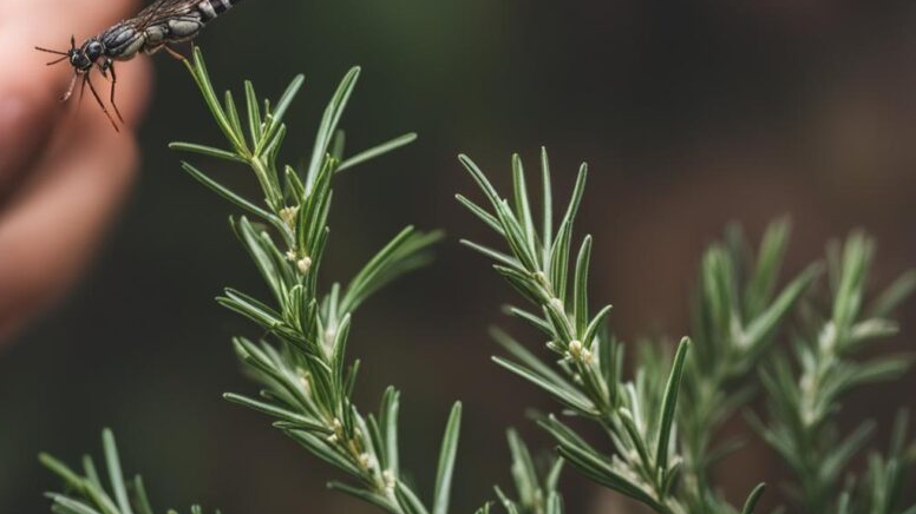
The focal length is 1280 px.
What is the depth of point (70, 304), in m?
0.22
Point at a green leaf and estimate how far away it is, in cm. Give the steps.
Pixel: (669, 406)
Opposite edges: (661, 475), (682, 338)
Apparent size = √((682 - 661)² + (475 - 338)²) = 139 px
Physical size ≈ 1.7 cm
Depth = focal length × physical size / apparent size = 1280 × 1.7 / 139 = 15.7 cm
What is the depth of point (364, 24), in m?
0.23
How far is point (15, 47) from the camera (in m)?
0.20
